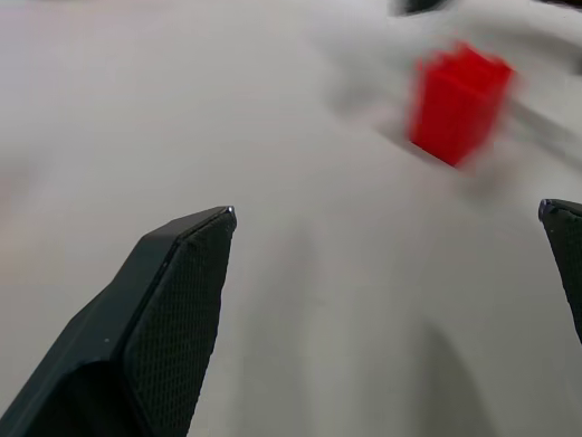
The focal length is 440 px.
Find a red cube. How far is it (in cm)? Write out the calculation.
Pixel: (460, 103)
Opposite edges: (429, 153), (476, 52)
Size in pixels = √((476 − 429)² + (153 − 52)²) = 111 px
True size ≈ 4.8 cm
Depth = focal length × true size ÷ size in pixels = 440 × 4.8 ÷ 111 = 19.0 cm
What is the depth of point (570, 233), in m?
0.09
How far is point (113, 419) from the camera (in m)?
0.06
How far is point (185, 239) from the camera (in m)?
0.08
